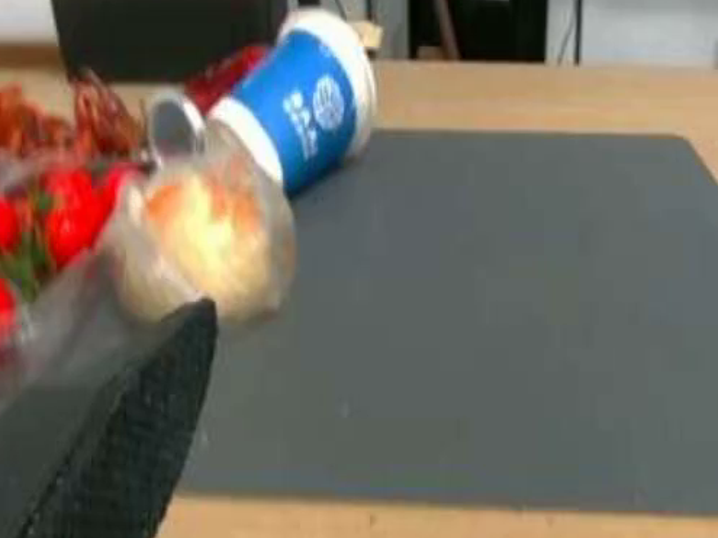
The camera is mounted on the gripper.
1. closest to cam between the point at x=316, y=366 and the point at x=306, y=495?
point at x=306, y=495
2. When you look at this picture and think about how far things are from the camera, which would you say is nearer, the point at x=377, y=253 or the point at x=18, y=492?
point at x=18, y=492
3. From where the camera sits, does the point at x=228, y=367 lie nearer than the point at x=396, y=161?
yes
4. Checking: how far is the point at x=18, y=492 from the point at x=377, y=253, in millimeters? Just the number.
338
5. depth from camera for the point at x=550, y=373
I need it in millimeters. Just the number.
300
